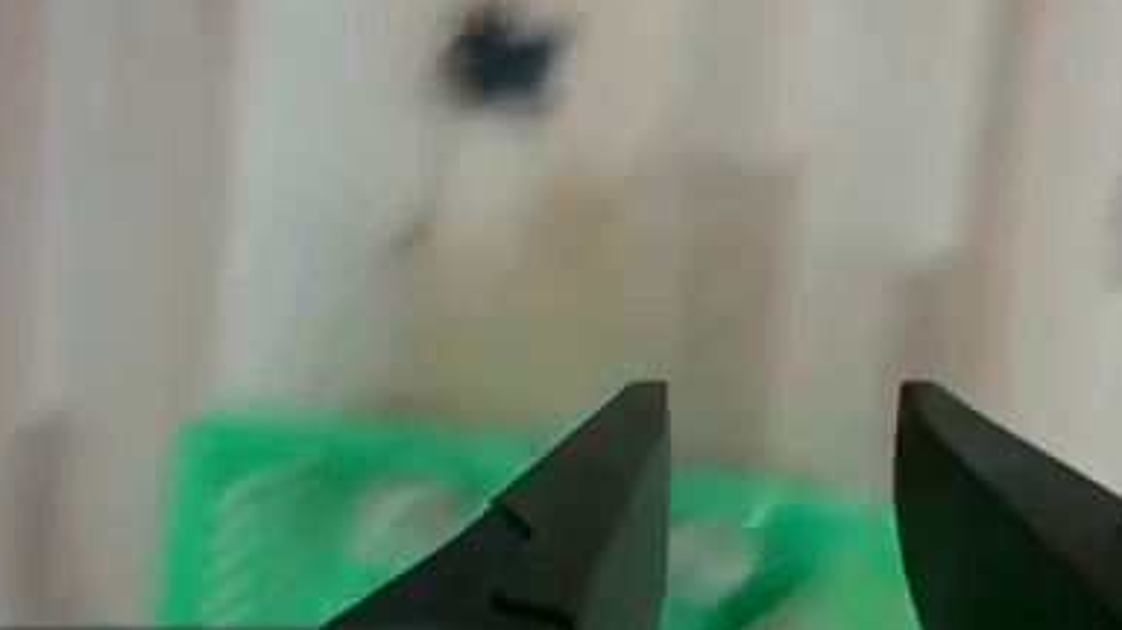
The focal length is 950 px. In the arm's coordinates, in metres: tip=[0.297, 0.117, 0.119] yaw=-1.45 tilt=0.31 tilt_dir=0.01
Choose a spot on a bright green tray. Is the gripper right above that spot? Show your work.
Bright green tray: at (317, 499)
Spot straight below the gripper: (731, 325)
Offset right in the image ≈ -0.096 m
Offset up in the image ≈ -0.039 m
Image right, in the arm's axes = (cos(yaw), sin(yaw)) = (cos(-1.45), sin(-1.45)) = (0.121, -0.993)
Image up, in the arm's axes = (-sin(yaw), cos(yaw)) = (0.993, 0.121)
Move = offset right × image right + offset up × image up = -0.096 × (0.121, -0.993) + (-0.039) × (0.993, 0.121) = (-0.050, 0.091) m
Target = tip + move = (0.297, 0.117) + (-0.050, 0.091) = (0.247, 0.208) m
Length of the move = √((-0.050)² + 0.091²) = 0.104 m
Lined up (within 0.02 m)? 0.104 ≥ 0.02, so no
